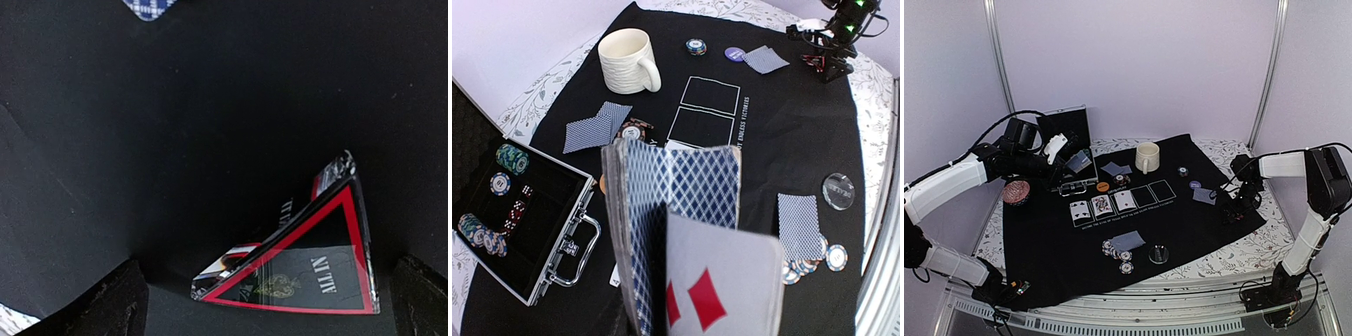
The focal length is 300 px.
Operator here: in the gripper camera, should I jog up or down to aim at the red-edged triangle token at (307,272)?

up

What's the lateral misalignment of the red-edged triangle token at (307,272) relative to the jaws in cm?

1.1 cm to the right

